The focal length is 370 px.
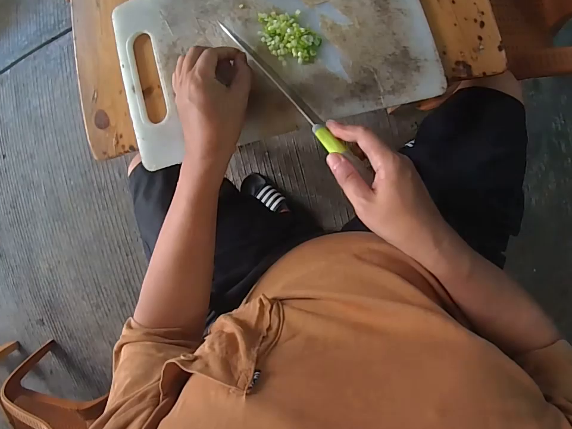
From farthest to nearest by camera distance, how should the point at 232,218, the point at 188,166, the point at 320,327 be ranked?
1. the point at 232,218
2. the point at 188,166
3. the point at 320,327

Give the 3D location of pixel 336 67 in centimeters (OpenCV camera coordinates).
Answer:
(6.1, -17.1, 40.2)

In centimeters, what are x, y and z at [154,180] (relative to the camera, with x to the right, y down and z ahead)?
(-21.5, -5.5, 57.2)

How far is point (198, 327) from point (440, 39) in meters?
0.456

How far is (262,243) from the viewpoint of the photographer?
525 mm

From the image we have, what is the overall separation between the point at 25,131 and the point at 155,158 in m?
1.099

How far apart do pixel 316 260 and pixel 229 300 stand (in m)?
0.164

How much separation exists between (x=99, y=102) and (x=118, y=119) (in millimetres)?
42

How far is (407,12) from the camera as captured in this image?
379 mm

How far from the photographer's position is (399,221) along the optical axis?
1.062 feet

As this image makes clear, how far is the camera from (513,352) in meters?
0.297

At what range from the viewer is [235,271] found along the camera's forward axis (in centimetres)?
51.0

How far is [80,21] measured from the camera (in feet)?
1.437

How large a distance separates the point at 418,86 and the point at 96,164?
1.053 m

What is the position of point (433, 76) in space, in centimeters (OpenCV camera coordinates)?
(17.7, -16.0, 38.7)

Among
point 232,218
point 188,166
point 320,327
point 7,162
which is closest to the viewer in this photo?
point 320,327

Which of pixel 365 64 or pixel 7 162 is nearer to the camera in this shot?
pixel 365 64

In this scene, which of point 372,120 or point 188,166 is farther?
point 372,120

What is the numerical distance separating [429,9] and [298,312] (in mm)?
391

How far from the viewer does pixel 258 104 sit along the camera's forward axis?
1.389 ft

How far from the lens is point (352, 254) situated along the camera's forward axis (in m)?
0.385

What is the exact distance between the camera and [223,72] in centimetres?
39.6
